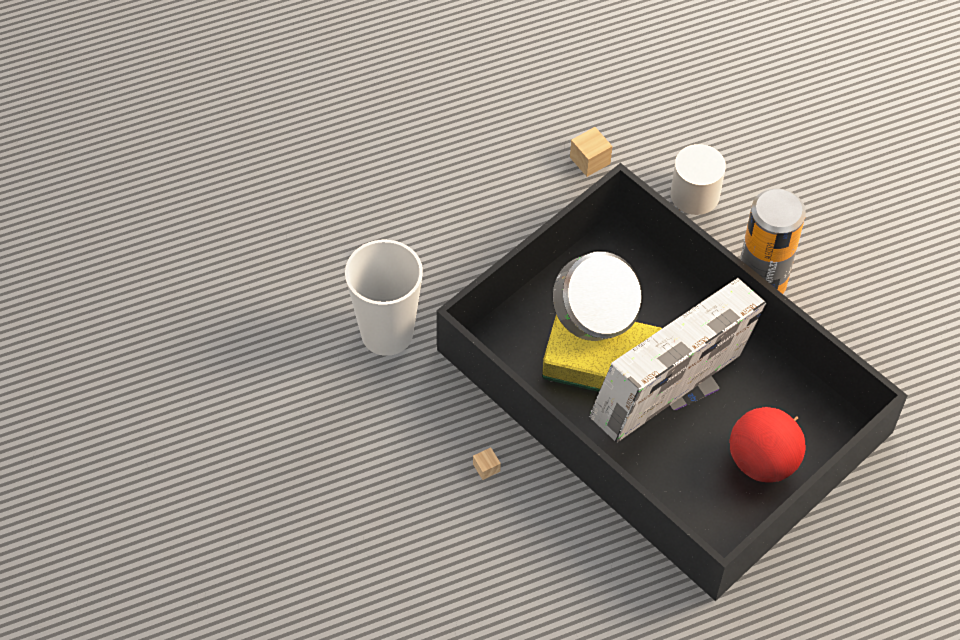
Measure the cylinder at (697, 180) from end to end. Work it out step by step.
Actual size ≈ 7.2 cm
Opposite edges: (691, 213), (704, 145)
Apparent size = sqrt((704 - 691)^2 + (213 - 145)^2) = 69 px
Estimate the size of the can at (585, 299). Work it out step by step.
Actual size ≈ 8.9 cm
Opposite edges: (555, 310), (639, 282)
Apparent size = sqrt((639 - 555)^2 + (310 - 282)^2) = 89 px
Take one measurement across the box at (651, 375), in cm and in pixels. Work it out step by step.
Actual size ≈ 20.4 cm
Opposite edges: (592, 418), (760, 299)
Apparent size = sqrt((760 - 592)^2 + (418 - 299)^2) = 206 px
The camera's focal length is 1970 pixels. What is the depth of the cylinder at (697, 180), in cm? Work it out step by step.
Distance from the camera = focal length * actual size / apparent size = 1970 * 7.2 / 69 = 205.6 cm
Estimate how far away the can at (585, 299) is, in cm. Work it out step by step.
Distance from the camera = focal length * actual size / apparent size = 1970 * 8.9 / 89 = 197.0 cm
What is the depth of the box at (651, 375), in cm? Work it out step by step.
Distance from the camera = focal length * actual size / apparent size = 1970 * 20.4 / 206 = 195.1 cm
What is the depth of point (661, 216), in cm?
201.1
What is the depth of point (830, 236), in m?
2.07
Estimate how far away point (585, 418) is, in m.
1.94
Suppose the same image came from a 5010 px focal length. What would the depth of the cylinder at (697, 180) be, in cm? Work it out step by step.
Distance from the camera = focal length * actual size / apparent size = 5010 * 7.2 / 69 = 522.8 cm
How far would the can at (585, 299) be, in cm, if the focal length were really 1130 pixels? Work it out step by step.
Distance from the camera = focal length * actual size / apparent size = 1130 * 8.9 / 89 = 113.0 cm
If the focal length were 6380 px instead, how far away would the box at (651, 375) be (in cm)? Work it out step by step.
Distance from the camera = focal length * actual size / apparent size = 6380 * 20.4 / 206 = 631.8 cm
